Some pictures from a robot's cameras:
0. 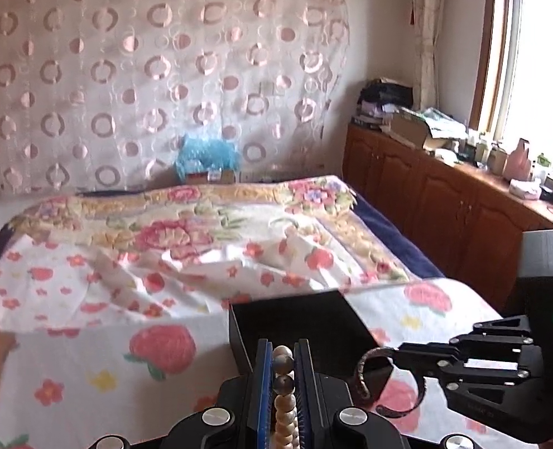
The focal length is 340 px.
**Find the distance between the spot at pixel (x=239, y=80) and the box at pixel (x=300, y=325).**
1.90 metres

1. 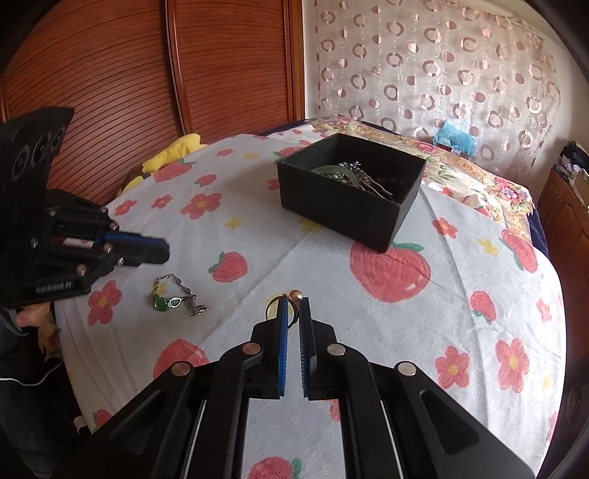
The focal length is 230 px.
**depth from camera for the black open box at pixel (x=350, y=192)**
0.18 metres

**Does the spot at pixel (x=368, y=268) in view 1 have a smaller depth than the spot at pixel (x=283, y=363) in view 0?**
no

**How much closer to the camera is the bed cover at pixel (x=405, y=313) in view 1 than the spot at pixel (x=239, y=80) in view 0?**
1.81 metres

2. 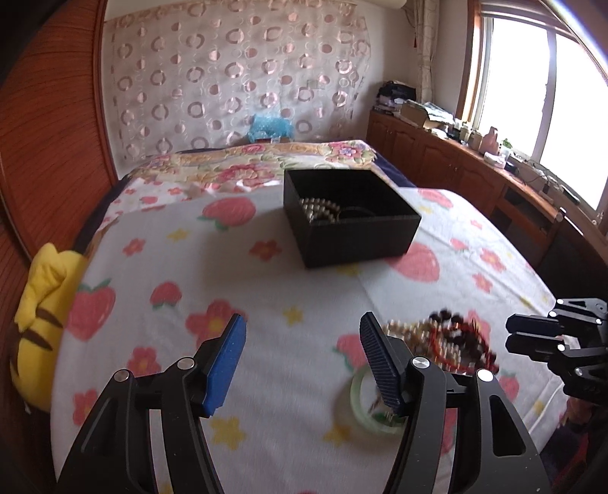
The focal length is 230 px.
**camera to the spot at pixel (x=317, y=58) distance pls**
1.44 metres

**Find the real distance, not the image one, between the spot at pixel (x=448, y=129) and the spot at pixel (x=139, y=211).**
2.00 metres

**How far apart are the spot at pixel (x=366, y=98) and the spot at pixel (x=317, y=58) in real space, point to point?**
0.63 metres

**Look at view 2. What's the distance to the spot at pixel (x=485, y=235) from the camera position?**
0.32 metres

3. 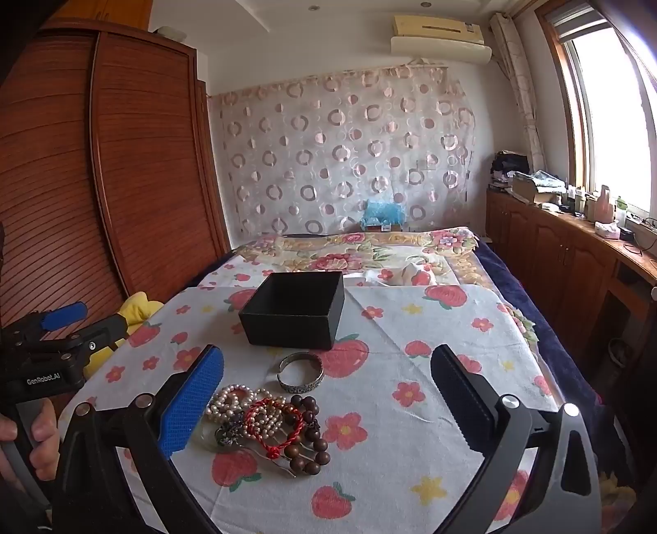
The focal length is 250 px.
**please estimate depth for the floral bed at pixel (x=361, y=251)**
1.37 metres

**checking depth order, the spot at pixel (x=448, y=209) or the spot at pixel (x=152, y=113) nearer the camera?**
the spot at pixel (x=152, y=113)

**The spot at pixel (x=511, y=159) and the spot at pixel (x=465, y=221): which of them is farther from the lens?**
the spot at pixel (x=465, y=221)

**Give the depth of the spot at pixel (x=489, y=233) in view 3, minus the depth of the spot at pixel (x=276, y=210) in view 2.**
1.59 metres

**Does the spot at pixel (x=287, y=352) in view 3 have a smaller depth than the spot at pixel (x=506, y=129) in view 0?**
yes

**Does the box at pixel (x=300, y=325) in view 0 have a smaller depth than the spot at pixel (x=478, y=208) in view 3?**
yes

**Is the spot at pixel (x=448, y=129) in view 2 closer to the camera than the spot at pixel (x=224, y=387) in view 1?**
no

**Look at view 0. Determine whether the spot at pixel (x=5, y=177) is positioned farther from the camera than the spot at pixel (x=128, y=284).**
yes

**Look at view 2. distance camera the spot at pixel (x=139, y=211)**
0.30 metres

